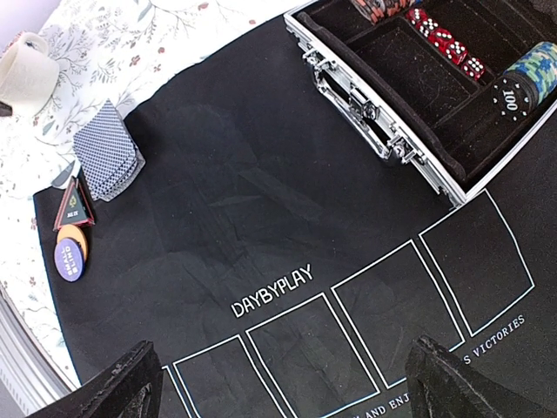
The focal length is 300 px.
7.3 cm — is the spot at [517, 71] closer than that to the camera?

Nope.

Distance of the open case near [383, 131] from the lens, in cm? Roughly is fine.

Maybe 21 cm.

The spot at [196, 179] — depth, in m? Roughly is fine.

The spot at [196, 179] sits about 0.25 m away.

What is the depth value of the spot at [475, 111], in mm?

Around 191 mm.

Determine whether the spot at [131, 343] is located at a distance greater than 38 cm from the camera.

Nope.

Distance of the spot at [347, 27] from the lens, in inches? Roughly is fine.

The camera is 8 in from the spot at [347, 27].

